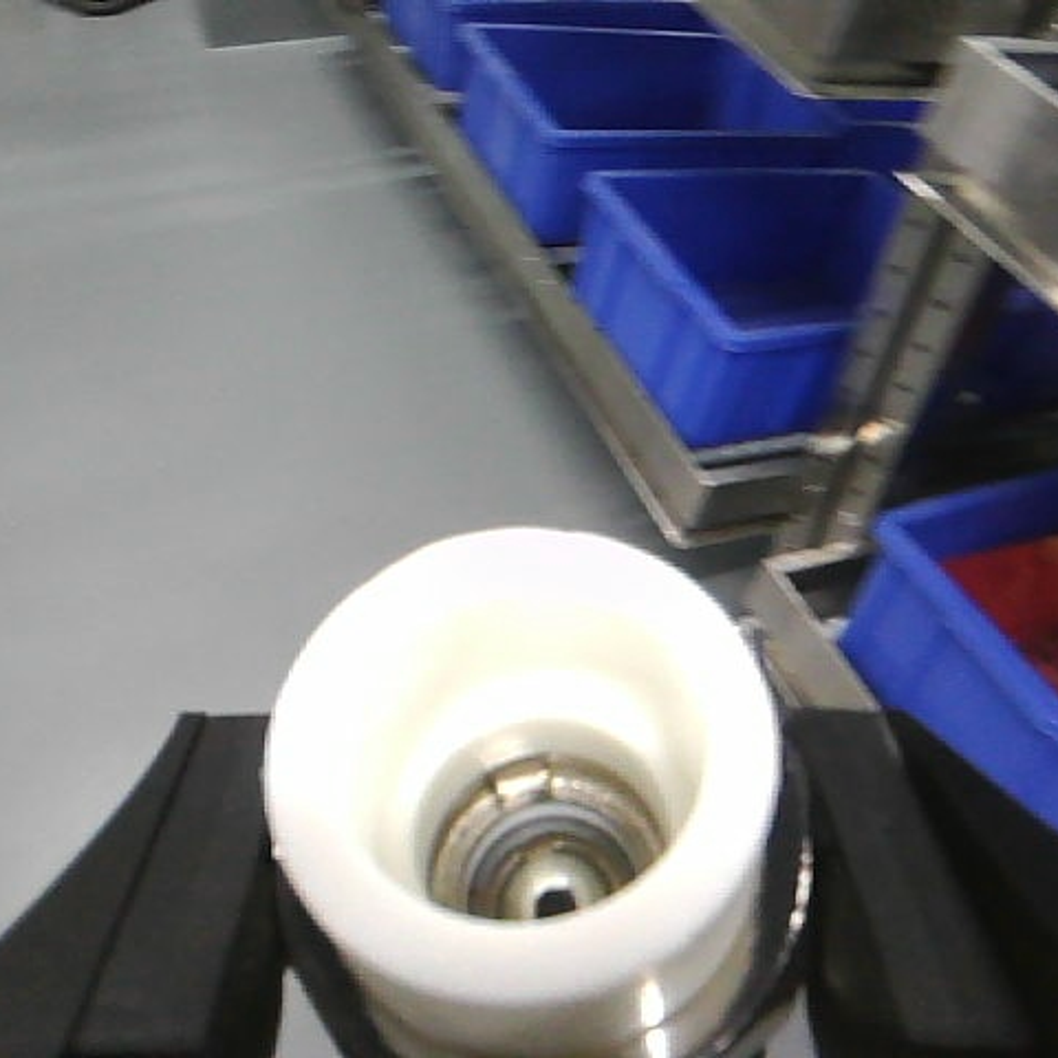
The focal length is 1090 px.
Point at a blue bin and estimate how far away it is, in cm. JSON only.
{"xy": [724, 276], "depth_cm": 157.4}
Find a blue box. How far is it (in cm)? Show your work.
Location: (567, 104)
Edges: (466, 132), (828, 145)
Span in the image = √((828 - 466)² + (145 - 132)²) = 362 px
True span ≈ 52.8 cm
Distance from the camera = focal length × true span / span in the image = 1090 × 52.8 / 362 = 159.0 cm
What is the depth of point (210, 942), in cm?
8.7
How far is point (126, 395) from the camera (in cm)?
168.5
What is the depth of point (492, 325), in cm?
184.1
